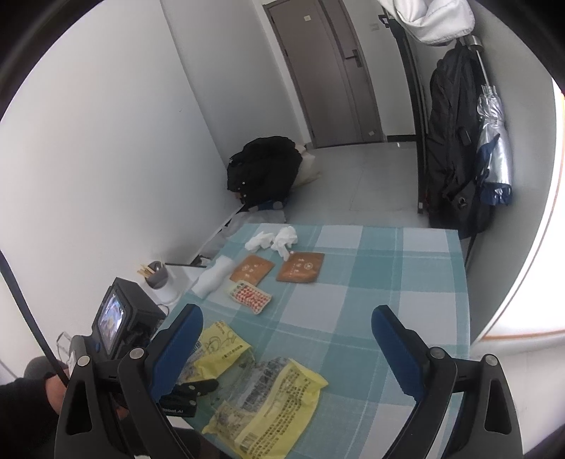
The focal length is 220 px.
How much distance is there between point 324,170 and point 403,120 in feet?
3.698

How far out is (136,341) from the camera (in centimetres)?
13.6

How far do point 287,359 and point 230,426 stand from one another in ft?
0.344

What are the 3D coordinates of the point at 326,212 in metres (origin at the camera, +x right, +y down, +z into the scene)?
(0.222, -0.187, 1.239)

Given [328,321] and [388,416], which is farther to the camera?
[328,321]

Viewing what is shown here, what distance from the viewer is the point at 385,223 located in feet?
3.301

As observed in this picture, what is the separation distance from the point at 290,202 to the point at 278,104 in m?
1.196

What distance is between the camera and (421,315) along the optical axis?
209 millimetres

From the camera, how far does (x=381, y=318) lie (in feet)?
0.315

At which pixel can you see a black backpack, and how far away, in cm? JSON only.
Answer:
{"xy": [265, 169], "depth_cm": 112.5}

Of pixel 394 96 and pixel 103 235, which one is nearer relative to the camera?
pixel 103 235

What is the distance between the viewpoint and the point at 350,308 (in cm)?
25.5

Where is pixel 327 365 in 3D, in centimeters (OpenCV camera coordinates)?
(4.3, 13.1, 20.8)

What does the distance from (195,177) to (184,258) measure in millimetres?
463

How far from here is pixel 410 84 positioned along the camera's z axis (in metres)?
0.581

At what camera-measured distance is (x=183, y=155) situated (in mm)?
1029

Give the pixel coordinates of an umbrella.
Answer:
(491, 141)

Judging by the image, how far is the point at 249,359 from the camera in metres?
0.240

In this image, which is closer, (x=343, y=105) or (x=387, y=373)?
(x=387, y=373)
